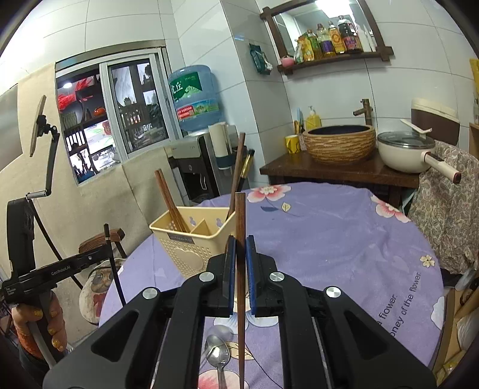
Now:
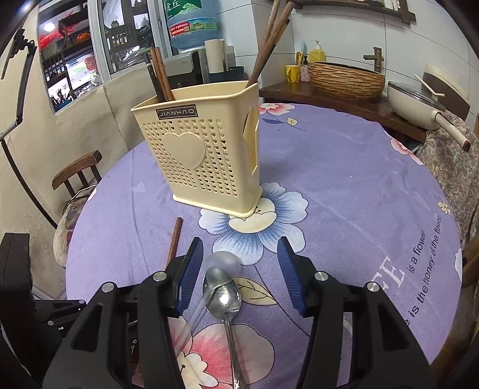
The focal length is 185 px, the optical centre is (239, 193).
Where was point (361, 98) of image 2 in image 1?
[354, 161]
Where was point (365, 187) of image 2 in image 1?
[339, 267]
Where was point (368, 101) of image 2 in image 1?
[363, 160]
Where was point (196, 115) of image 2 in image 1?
[193, 243]
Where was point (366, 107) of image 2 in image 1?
[360, 169]
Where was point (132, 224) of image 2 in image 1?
hidden
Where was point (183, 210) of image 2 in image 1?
hidden
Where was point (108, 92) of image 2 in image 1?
[127, 171]
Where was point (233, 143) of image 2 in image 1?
hidden
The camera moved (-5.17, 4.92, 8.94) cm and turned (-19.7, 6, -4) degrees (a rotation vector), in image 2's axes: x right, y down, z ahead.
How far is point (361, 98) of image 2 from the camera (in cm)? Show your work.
Same point in image 1: (354, 161)
Lens distortion: too large to triangulate
Depth: about 55.9 cm
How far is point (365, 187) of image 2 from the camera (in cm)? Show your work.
Same point in image 1: (339, 267)
Lens distortion: too large to triangulate
Depth: about 23.7 cm
